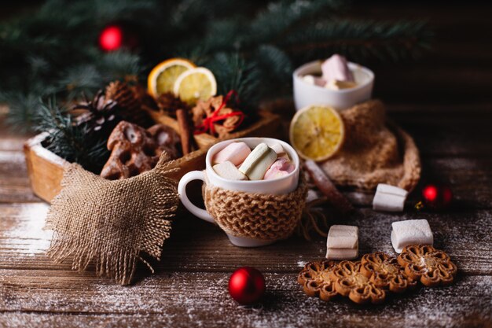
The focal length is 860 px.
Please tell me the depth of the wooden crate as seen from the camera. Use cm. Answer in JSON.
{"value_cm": 85.5}
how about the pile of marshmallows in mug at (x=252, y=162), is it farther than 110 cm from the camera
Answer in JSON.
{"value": false}
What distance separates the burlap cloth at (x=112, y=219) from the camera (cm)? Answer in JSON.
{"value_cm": 80.2}
